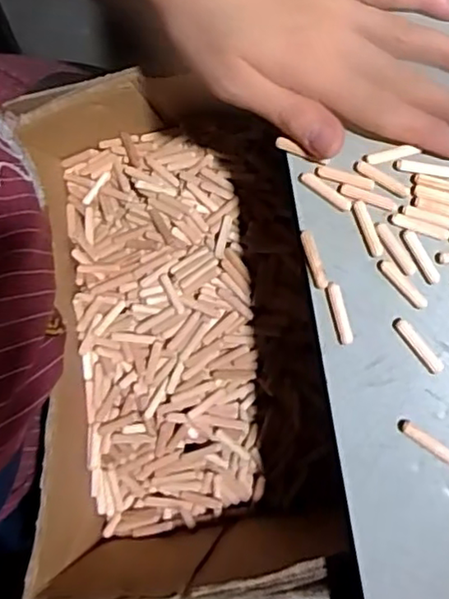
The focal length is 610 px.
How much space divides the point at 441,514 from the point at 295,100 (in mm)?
205

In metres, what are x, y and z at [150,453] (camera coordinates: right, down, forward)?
(-0.047, 0.098, 0.452)

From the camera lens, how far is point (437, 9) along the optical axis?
0.985 ft

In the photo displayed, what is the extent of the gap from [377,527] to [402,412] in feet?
0.17

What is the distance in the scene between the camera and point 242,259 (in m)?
0.42

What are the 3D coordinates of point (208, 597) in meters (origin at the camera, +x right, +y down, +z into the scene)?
(-0.005, 0.150, 0.364)

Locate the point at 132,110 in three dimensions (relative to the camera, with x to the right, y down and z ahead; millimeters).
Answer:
(-64, -133, 424)

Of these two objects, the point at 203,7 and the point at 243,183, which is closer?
the point at 203,7

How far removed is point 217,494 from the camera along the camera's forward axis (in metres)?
0.46

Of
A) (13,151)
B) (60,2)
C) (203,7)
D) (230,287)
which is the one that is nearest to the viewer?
(203,7)

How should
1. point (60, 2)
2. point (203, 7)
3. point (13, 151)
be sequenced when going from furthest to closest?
1. point (60, 2)
2. point (13, 151)
3. point (203, 7)

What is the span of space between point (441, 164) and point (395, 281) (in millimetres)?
65

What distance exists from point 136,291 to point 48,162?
12.6cm

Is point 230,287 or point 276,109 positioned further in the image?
point 230,287

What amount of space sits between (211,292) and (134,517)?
16.1cm

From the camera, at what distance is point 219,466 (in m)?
0.45

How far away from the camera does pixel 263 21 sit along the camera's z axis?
11.11 inches

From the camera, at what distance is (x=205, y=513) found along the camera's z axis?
0.46 meters

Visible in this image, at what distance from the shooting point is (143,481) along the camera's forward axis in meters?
0.46

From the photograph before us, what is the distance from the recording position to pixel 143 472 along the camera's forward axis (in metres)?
0.46

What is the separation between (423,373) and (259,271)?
14.8cm

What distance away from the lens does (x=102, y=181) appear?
464 mm
